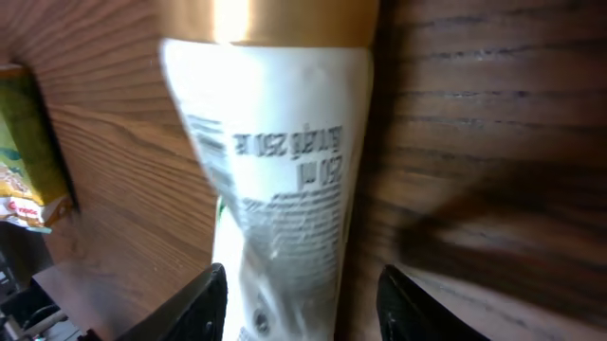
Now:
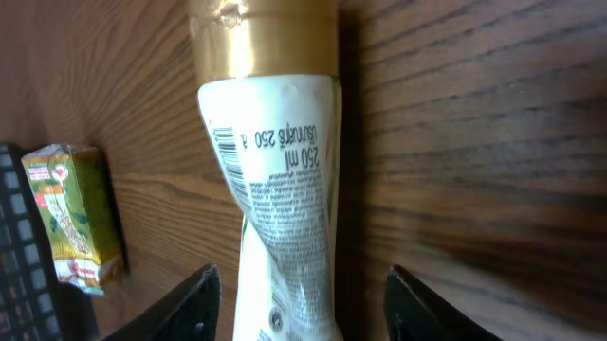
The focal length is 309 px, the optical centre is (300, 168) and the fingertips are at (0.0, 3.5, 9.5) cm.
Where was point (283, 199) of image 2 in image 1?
[290, 225]
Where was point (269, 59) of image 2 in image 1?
[283, 18]
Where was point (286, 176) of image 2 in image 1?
[298, 197]
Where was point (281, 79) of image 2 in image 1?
[300, 54]
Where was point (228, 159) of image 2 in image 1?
[212, 158]
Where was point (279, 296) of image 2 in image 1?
[269, 303]
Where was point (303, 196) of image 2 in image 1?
[316, 221]
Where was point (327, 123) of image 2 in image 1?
[357, 119]
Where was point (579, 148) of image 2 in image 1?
out of view
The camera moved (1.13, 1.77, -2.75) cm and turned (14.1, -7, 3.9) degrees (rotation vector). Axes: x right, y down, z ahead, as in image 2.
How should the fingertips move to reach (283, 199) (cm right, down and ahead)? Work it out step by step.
Same point in image 1: (290, 225)
Lens distortion: small
Corrected for the turn = (290, 225) rotated by (-14.1, 7, -3.9) degrees = (336, 309)
Disparity in y = 309 - 199 = 110 px
Pixels from centre = 309 - 168 = 141 px
Depth = (focal length * move down - pixels from centre * move ahead) / disparity = (309 * 1.77 - 141 * (-2.75)) / 110 = (546.93 - (-387.75)) / 110 = 934.68 / 110 = 8.5 cm
Right of the camera = (x - centre x) * depth / focal length = (283 - 300) * 8.5 / 309 = -0.5 cm
Down from the camera = (y - centre y) * depth / focal length = (199 - 168) * 8.5 / 309 = 0.9 cm
Offset = (right, down, depth) - fingertips = (-0.5, 0.9, 8.5) - (0.0, 3.5, 9.5) = (-0.5, -2.6, -1.0) cm
Would closing now pinch that exact spot? no
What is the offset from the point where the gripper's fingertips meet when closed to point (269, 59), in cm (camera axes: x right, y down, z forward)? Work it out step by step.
Same point in image 1: (283, 18)
Lens distortion: small
Corrected for the turn = (283, 18) rotated by (-14.1, 7, -3.9) degrees = (314, 104)
Disparity in x = 314 - 269 = 45 px
Pixels from centre = 314 - 300 = 14 px
Depth = (focal length * move right - pixels from centre * move ahead) / disparity = (309 * 1.13 - 14 * (-2.75)) / 45 = (349.17 - (-38.5)) / 45 = 387.67 / 45 = 8.6 cm
Right of the camera = (x - centre x) * depth / focal length = (269 - 300) * 8.6 / 309 = -0.9 cm
Down from the camera = (y - centre y) * depth / focal length = (59 - 168) * 8.6 / 309 = -3.0 cm
Offset = (right, down, depth) - fingertips = (-0.9, -3.0, 8.6) - (0.0, 3.5, 9.5) = (-0.9, -6.5, -0.9) cm
Would closing now pinch that exact spot? no
